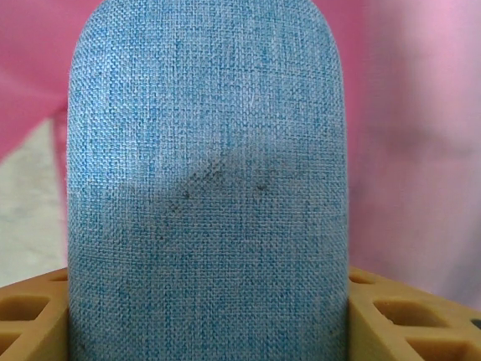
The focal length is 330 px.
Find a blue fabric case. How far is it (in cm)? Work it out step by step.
Position in the image: (205, 153)
Edges: (68, 165), (346, 165)
Apparent span = 346 − 68 = 278 px
True span ≈ 5.7 cm
Distance from the camera = focal length × true span ÷ apparent span = 330 × 5.7 ÷ 278 = 6.8 cm
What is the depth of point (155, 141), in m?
0.062
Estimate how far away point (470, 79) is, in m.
0.208
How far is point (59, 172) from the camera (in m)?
0.415
